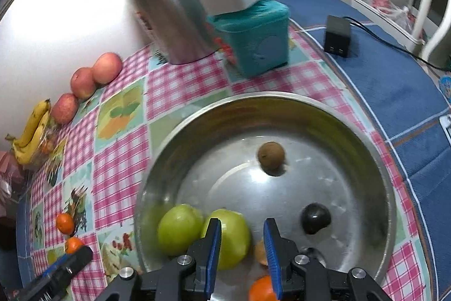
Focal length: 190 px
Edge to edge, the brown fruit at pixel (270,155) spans 0.024 m.
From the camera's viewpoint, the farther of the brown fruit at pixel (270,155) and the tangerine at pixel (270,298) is the brown fruit.
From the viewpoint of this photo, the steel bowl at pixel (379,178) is 0.127 m away.
